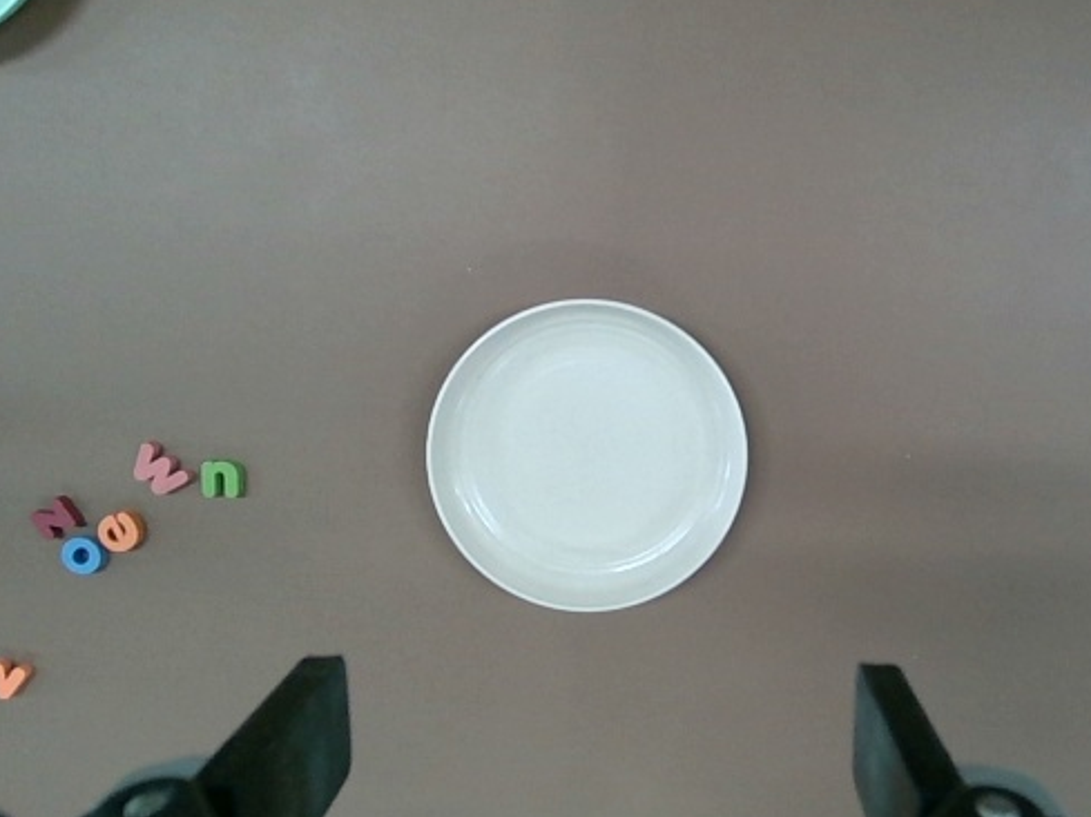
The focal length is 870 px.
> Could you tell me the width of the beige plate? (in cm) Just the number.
20.0
